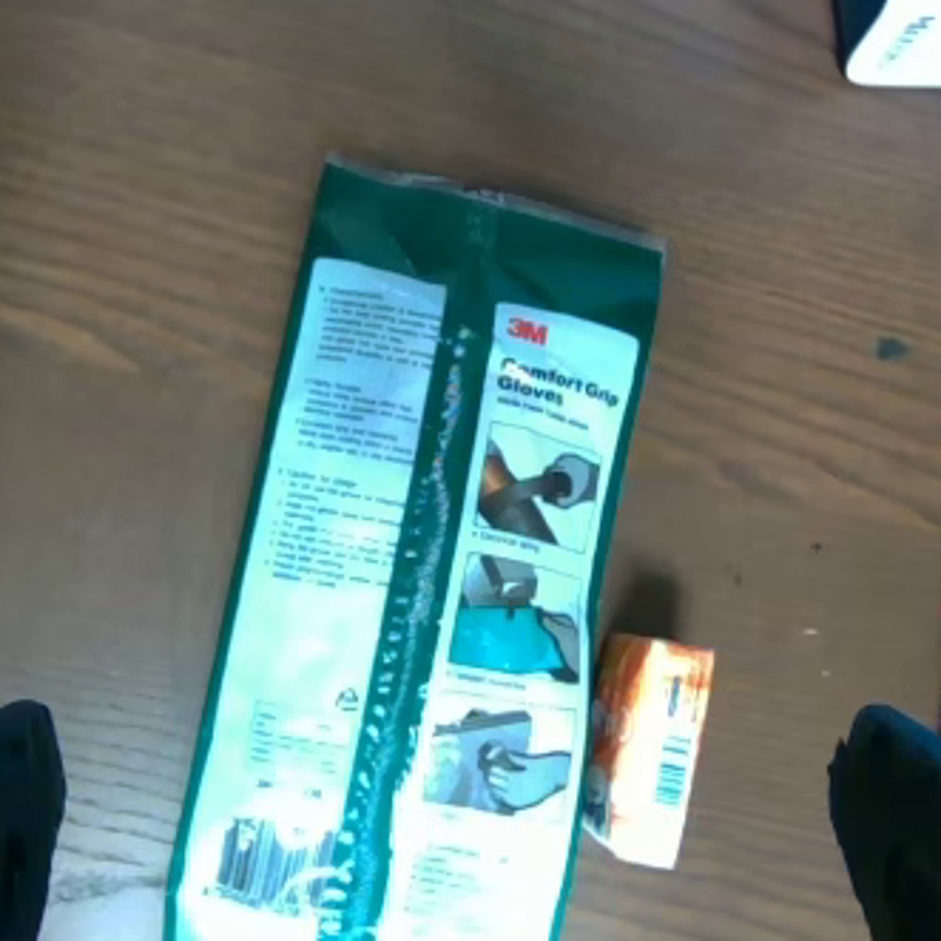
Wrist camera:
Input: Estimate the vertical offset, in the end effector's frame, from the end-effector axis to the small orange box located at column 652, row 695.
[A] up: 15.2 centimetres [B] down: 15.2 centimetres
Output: B
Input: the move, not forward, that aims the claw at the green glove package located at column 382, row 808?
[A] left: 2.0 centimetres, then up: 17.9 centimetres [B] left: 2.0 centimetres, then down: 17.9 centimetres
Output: B
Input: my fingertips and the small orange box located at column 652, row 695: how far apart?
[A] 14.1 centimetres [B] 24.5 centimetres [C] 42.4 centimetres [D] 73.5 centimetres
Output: B
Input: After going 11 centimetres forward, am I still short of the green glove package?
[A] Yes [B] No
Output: A
